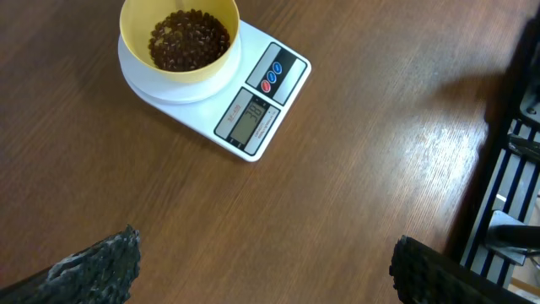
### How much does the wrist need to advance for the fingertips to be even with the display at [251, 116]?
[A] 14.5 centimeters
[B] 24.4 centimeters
B

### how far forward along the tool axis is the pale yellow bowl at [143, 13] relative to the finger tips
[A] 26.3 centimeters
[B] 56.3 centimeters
A

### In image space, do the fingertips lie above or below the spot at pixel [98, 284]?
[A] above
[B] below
A

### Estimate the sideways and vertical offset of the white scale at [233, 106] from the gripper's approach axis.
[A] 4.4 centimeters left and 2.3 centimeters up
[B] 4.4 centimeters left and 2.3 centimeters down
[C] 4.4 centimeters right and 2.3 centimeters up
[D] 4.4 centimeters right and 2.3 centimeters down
B

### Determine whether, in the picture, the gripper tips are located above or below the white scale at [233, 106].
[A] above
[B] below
B

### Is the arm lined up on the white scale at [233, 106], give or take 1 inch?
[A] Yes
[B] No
B

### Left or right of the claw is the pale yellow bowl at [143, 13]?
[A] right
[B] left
B

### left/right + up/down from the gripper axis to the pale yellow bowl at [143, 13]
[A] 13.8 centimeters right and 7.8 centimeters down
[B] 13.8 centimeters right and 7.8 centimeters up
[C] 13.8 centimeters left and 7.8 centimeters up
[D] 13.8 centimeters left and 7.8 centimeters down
C

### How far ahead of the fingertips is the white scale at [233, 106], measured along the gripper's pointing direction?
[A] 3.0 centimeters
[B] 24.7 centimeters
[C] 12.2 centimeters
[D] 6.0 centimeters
B

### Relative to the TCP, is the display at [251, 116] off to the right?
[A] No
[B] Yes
A

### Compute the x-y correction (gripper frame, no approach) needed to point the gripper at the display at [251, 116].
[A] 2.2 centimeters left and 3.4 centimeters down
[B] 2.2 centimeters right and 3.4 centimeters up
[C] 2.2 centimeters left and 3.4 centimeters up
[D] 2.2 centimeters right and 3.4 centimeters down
A

